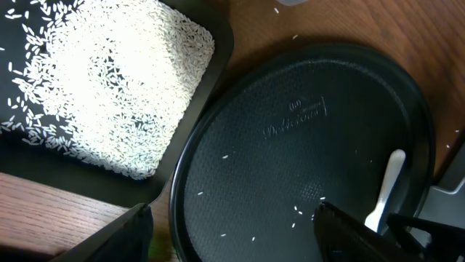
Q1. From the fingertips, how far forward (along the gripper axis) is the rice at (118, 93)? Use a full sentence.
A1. Depth-wise, along the approach, the rice at (118, 93) lies in front of the fingers by 13.8 cm.

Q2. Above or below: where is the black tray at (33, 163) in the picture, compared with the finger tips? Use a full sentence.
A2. In the picture, the black tray at (33, 163) is above the finger tips.

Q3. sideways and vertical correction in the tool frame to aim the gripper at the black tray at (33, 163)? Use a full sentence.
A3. To line the gripper up with the black tray at (33, 163) in its own frame, it should move 17.3 cm to the left and 4.1 cm down.

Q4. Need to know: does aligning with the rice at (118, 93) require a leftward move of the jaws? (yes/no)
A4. Yes

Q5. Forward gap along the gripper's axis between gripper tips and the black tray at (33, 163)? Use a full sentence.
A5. The approach-axis offset between the TCP and the black tray at (33, 163) is 9.7 cm.

